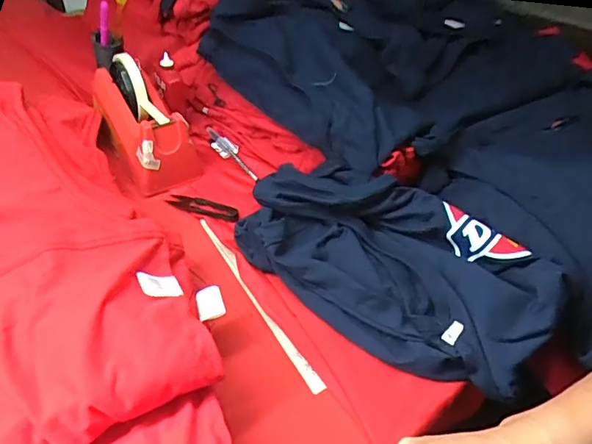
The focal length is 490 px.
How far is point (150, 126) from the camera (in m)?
0.577
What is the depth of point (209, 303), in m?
0.424
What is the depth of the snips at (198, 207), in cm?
58.5
